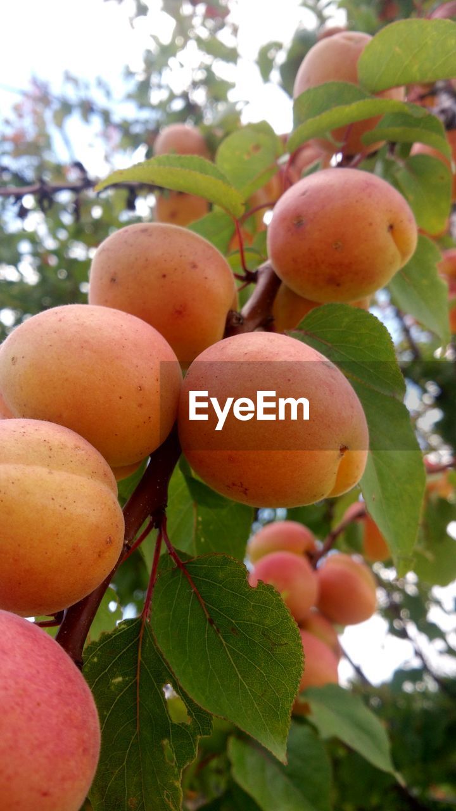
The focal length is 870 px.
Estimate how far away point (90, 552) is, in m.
0.172
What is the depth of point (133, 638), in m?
0.202
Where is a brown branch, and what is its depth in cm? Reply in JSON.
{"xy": [134, 521], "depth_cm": 20.0}
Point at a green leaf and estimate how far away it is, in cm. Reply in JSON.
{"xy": [383, 419], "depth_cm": 24.9}
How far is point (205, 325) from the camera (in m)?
0.238
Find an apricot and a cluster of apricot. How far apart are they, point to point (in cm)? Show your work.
Apricot: at (278, 442), depth ≈ 19.3 cm
Cluster of apricot: at (312, 593), depth ≈ 39.3 cm
Offset across the image ≈ 8.2 cm
Depth offset = 39.3 − 19.3 = 20.0 cm
Straight-line distance = √(offset across the image² + depth offset²) = √(8.2² + 20.0²) = 21.6 cm
